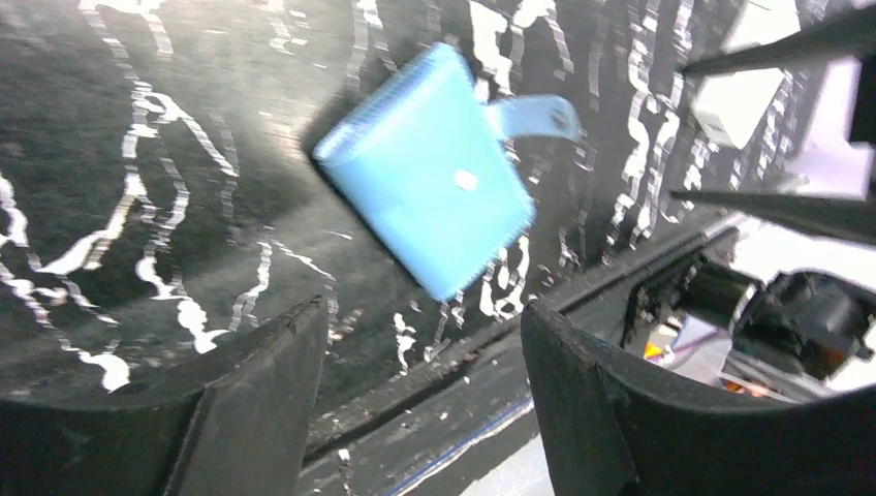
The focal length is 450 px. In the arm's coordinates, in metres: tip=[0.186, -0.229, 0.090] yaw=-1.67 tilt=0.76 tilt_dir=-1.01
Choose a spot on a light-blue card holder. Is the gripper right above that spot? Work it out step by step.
Light-blue card holder: pixel (411, 159)
Spot straight below the gripper: (325, 234)
Error right in the picture: about 0.031 m
Error up in the picture: about 0.034 m
Picture right, in the arm's axes = (cos(yaw), sin(yaw)) = (cos(-1.67), sin(-1.67)) = (-0.099, -0.995)
Picture up, in the arm's axes = (-sin(yaw), cos(yaw)) = (0.995, -0.099)
Move = error right * picture right + error up * picture up = 0.031 * (-0.099, -0.995) + 0.034 * (0.995, -0.099) = (0.031, -0.034) m
New position = tip + move = (0.186, -0.229) + (0.031, -0.034) = (0.217, -0.263) m
Length of the move = sqrt(0.031^2 + (-0.034)^2) = 0.046 m
Lined up (within 0.02 m)? 0.046 >= 0.02, so no
